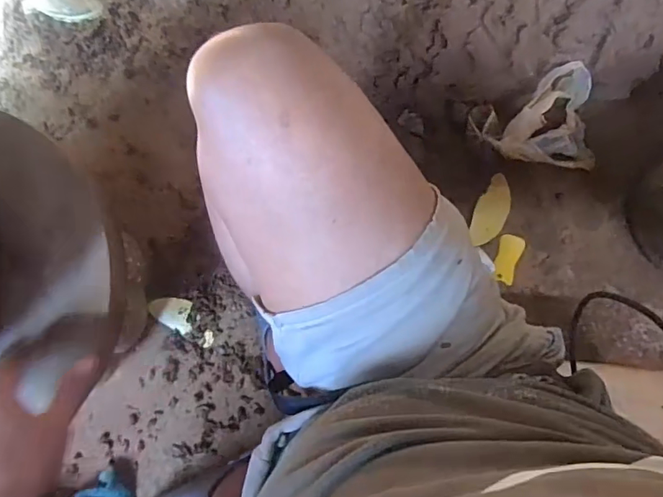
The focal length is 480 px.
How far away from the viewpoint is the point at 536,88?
733 mm

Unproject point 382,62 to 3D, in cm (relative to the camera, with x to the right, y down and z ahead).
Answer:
(8.1, -29.9, 76.0)

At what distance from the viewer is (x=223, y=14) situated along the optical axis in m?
0.790

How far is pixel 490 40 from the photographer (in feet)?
2.326

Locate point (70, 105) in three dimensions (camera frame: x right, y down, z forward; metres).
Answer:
(-0.426, -0.235, 0.787)

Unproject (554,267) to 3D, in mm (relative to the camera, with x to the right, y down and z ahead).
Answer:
(353, 28, 760)

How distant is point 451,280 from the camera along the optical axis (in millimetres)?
385

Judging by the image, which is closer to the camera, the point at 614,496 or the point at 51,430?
the point at 614,496

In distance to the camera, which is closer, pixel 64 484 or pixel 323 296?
pixel 323 296

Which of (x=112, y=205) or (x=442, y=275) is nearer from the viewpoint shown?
(x=442, y=275)

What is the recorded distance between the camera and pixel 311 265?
36.0 cm

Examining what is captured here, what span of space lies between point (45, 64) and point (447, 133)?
66.7 cm

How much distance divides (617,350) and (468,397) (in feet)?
1.723

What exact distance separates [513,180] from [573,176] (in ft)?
0.329

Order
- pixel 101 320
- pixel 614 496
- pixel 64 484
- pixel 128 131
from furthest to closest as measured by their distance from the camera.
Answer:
pixel 128 131 > pixel 64 484 > pixel 101 320 > pixel 614 496

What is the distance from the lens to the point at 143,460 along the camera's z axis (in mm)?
731

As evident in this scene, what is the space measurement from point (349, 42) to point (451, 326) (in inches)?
22.60

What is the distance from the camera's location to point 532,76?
73.1 cm

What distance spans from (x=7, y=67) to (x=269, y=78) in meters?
0.701

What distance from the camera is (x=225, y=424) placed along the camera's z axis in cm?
74.1

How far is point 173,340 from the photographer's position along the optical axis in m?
0.742

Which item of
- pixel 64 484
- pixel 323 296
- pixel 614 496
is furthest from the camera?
pixel 64 484

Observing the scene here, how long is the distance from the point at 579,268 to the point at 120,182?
74.7 cm
